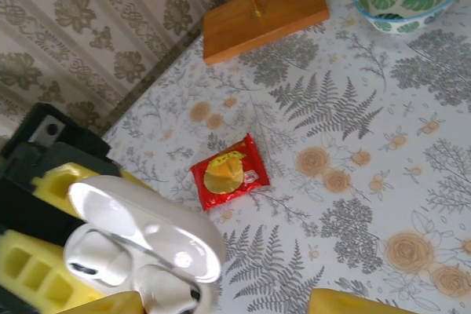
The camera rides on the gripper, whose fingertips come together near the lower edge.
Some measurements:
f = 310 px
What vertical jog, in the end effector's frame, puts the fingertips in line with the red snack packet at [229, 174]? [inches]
3.5 inches down.
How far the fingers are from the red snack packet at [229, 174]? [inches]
About 13.0 inches.
